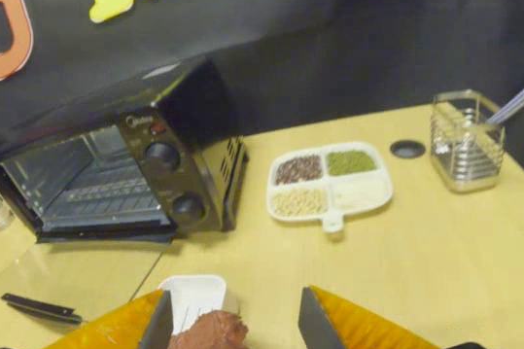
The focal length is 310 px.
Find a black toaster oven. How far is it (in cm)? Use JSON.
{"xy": [122, 167], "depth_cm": 53.6}
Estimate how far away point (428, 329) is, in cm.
18.6
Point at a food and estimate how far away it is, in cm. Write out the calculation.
Position in the image: (303, 201)
Opposite edges: (271, 202), (326, 202)
Size in pixels = 326 − 271 = 55 px
Physical size ≈ 6.6 cm
Distance = focal length × physical size / size in pixels = 310 × 6.6 / 55 = 37.2 cm
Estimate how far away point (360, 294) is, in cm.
24.5
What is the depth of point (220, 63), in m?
0.60
